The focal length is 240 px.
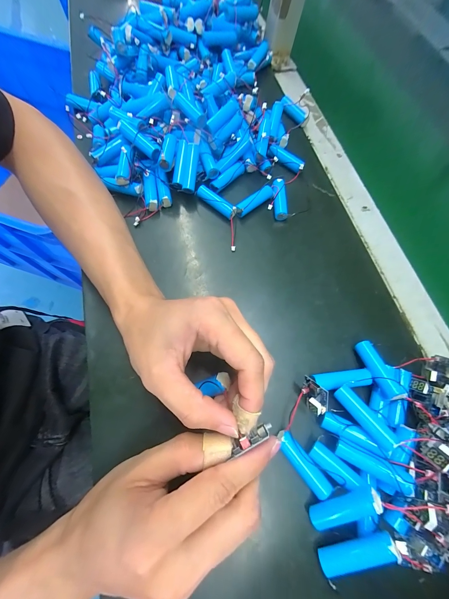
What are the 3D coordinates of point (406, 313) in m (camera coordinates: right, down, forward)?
(0.188, 0.014, 0.247)

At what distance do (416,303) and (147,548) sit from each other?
0.965ft

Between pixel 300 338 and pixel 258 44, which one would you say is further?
pixel 258 44

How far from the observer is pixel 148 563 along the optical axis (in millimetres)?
106

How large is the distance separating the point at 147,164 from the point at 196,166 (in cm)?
5.7

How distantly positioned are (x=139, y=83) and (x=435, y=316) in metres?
0.454

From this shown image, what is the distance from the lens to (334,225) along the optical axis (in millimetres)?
280

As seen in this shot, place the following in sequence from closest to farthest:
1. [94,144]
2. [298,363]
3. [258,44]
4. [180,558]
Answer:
1. [180,558]
2. [298,363]
3. [94,144]
4. [258,44]

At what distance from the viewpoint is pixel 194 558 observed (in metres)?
0.114

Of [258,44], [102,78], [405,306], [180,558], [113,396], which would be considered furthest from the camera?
[258,44]

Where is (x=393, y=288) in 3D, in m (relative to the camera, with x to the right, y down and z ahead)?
(0.180, -0.012, 0.257)

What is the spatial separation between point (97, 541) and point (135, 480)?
0.027m

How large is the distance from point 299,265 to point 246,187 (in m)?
0.129

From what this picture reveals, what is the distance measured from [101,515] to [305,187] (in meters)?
0.346

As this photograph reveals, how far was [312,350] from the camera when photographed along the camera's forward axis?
0.227m

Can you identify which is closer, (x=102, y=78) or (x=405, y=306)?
(x=405, y=306)

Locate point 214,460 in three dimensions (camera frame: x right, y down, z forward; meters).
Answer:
(-0.005, 0.091, 0.136)

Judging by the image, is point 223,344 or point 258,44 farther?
point 258,44

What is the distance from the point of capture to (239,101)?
0.300 metres

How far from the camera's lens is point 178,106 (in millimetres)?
280

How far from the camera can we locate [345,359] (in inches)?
8.91

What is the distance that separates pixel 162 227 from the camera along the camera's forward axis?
27.8cm

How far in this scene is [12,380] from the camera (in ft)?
0.957
